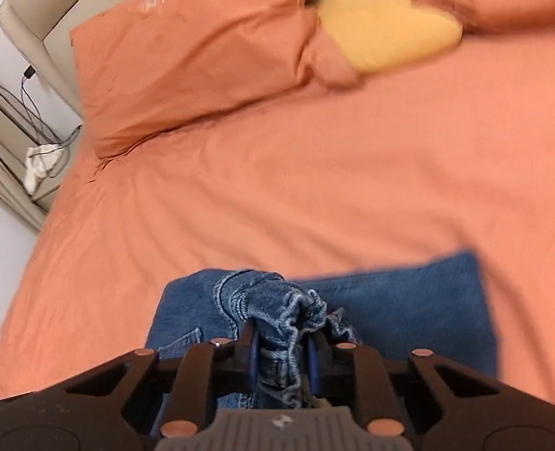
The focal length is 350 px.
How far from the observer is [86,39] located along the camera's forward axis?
26.89 inches

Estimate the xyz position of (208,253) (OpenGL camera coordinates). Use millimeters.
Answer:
(-87, -35, -435)

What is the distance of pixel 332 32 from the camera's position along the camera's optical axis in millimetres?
497

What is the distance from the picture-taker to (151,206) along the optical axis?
0.571 meters

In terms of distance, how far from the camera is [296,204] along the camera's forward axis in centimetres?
40.1

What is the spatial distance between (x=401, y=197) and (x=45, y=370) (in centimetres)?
64.1

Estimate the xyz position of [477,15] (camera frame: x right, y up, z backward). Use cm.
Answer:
(27.6, 30.2, -37.1)

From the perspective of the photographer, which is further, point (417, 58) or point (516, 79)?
point (417, 58)

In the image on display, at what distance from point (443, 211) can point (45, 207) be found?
151.0 cm

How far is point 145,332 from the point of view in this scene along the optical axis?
16.63 inches

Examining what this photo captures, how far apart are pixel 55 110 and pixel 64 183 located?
1.865 feet

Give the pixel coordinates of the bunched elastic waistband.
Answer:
(284, 308)

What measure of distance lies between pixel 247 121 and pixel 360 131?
0.216 metres

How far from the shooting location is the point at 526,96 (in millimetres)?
314

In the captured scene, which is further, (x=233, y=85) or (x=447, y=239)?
(x=233, y=85)

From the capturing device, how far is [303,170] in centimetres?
42.7

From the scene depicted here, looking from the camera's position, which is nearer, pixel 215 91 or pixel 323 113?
pixel 323 113

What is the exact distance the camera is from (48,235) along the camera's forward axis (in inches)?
31.46
